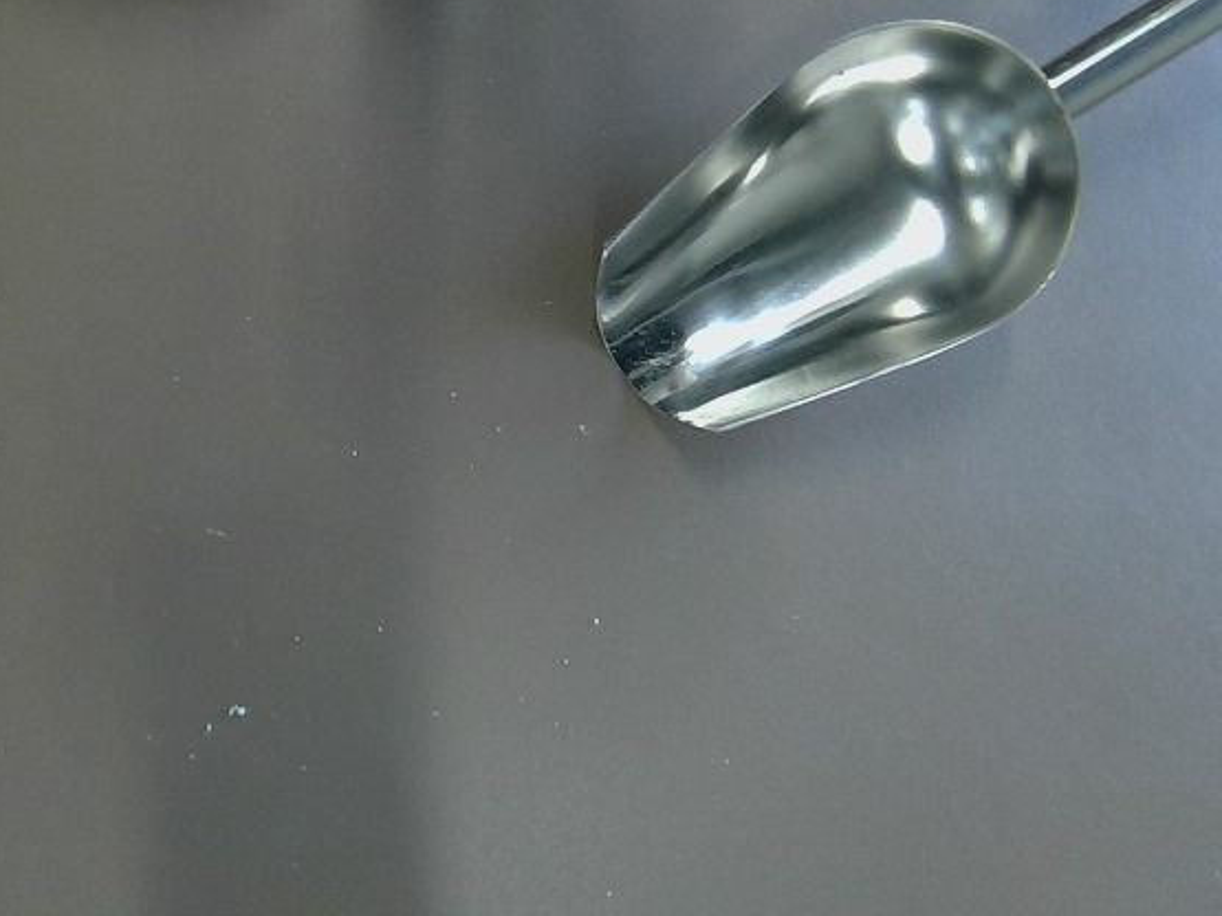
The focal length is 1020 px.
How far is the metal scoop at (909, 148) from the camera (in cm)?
30.6
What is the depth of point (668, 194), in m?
0.315
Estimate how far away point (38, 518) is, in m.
0.330
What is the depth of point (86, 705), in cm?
32.7
